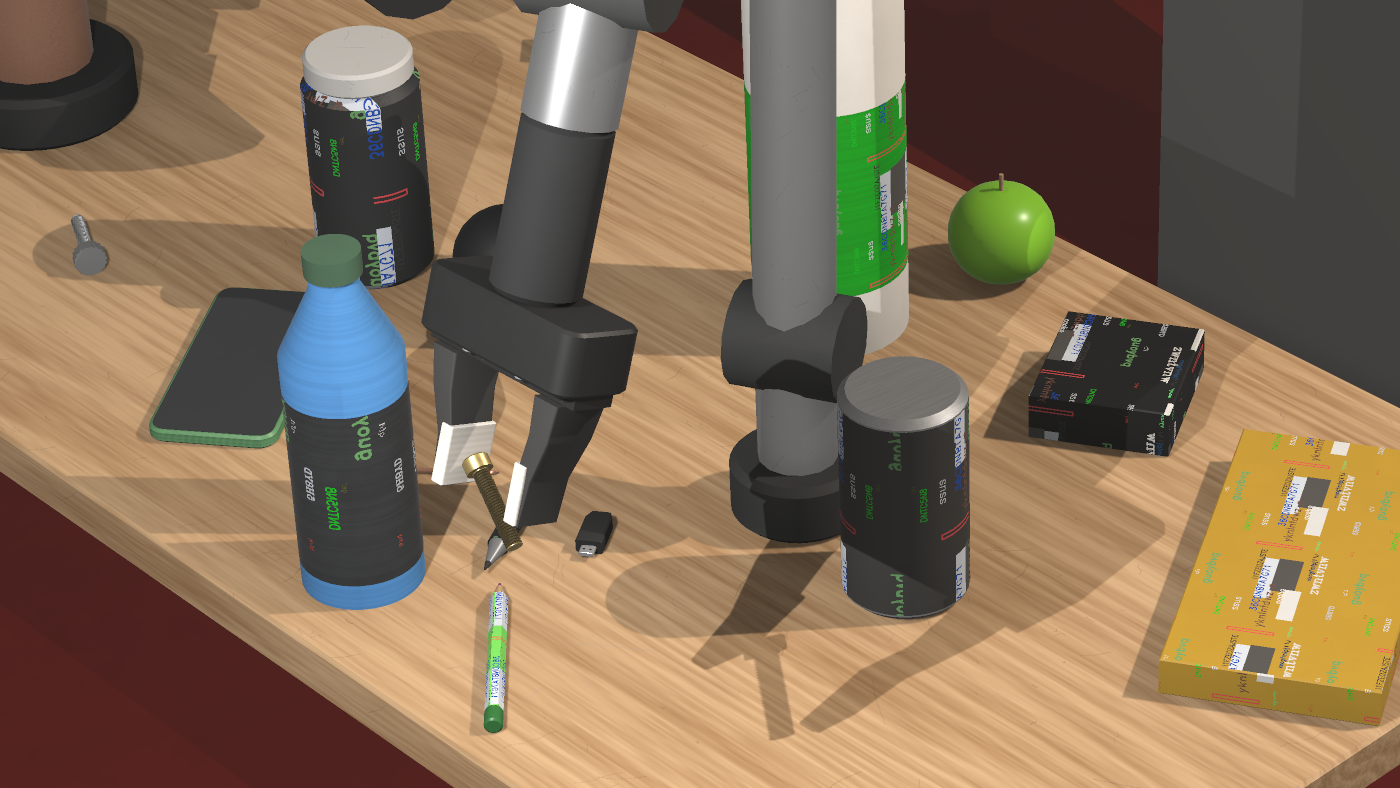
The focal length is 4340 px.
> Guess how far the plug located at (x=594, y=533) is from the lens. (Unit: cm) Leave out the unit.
227
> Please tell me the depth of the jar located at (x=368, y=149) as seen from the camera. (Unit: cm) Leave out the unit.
244
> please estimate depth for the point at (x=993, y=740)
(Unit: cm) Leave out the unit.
212
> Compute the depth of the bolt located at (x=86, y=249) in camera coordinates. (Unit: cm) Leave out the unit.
251
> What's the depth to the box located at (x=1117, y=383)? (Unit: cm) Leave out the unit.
233
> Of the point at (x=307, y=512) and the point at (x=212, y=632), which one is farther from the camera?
point at (x=212, y=632)
